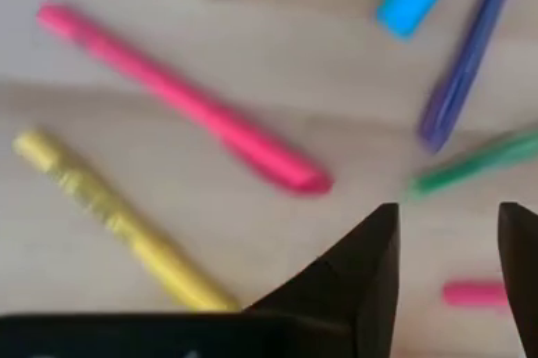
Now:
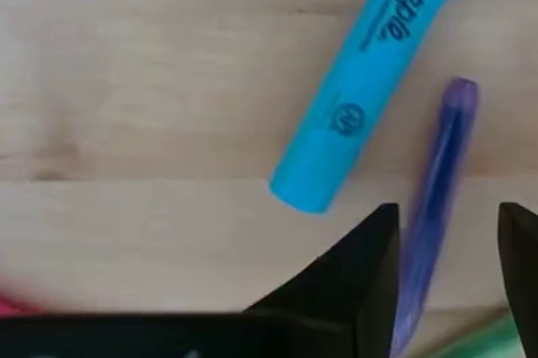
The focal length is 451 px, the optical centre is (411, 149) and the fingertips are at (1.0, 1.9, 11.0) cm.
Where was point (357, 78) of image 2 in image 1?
out of view
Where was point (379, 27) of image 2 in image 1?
out of view
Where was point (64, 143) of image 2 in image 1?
out of view
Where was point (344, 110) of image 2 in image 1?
out of view
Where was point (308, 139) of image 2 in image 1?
out of view
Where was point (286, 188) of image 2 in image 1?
[389, 12]
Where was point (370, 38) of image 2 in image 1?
out of view
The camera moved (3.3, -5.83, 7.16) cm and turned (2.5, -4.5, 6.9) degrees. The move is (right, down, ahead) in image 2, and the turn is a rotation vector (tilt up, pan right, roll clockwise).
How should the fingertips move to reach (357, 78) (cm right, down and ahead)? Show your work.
Same point in image 1: out of view, so can't triangulate
Depth by eye ≈ 11.6 cm
Right of the camera = (x − centre x) × depth / focal length = (357 − 411) × 11.6 / 451 = -1.4 cm
Down from the camera = (y − centre y) × depth / focal length = (78 − 149) × 11.6 / 451 = -1.8 cm
Offset = (right, down, depth) − fingertips = (-1.4, -1.8, 11.6) − (1.0, 1.9, 11.0) = (-2.4, -3.7, 0.6) cm
Would the fingertips close on that exact spot? no
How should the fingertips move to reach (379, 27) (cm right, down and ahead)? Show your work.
Same point in image 1: out of view, so can't triangulate
Depth by eye ≈ 11.3 cm
Right of the camera = (x − centre x) × depth / focal length = (379 − 411) × 11.3 / 451 = -0.8 cm
Down from the camera = (y − centre y) × depth / focal length = (27 − 149) × 11.3 / 451 = -3.1 cm
Offset = (right, down, depth) − fingertips = (-0.8, -3.1, 11.3) − (1.0, 1.9, 11.0) = (-1.8, -5.0, 0.3) cm
Would the fingertips close on that exact spot? no
